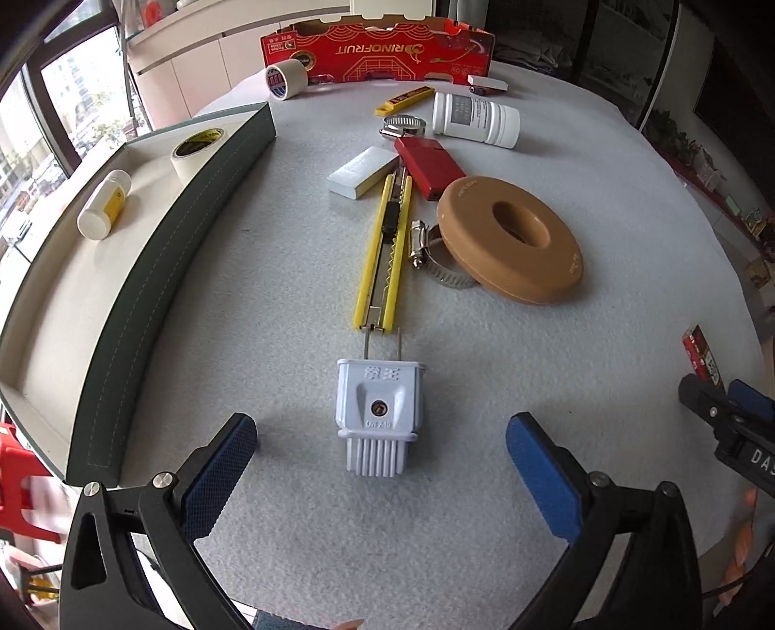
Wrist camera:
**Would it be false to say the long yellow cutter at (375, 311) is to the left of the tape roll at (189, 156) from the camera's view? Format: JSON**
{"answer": "yes"}

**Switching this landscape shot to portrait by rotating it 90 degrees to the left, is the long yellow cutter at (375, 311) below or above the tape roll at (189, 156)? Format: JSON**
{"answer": "above"}

